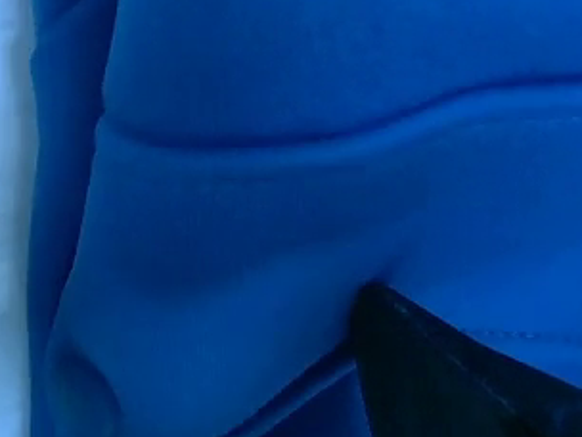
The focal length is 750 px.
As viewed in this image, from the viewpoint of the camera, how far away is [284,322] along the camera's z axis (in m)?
0.139

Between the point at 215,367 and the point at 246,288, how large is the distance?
0.018 meters

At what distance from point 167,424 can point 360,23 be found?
0.267 ft

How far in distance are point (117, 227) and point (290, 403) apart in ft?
0.175

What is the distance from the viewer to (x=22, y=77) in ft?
0.417

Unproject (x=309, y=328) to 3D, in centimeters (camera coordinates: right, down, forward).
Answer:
(0.3, 2.0, 14.2)

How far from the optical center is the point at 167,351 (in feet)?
0.440

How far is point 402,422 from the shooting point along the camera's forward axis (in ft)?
0.401

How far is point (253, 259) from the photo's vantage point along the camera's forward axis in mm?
129

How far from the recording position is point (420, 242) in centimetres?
14.2

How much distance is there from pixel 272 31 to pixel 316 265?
43 millimetres

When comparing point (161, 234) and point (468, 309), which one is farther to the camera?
point (468, 309)

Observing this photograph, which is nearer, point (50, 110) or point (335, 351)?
point (50, 110)

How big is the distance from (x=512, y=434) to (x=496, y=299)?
72 mm

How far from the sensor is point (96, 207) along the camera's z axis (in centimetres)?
12.2

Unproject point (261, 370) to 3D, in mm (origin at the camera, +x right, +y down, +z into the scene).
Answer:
(-6, 29, 143)

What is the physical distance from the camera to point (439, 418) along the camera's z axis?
107 millimetres

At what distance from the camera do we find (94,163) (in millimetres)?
120

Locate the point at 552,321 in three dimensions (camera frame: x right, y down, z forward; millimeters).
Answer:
(52, 21, 163)

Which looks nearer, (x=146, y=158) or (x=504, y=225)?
(x=146, y=158)
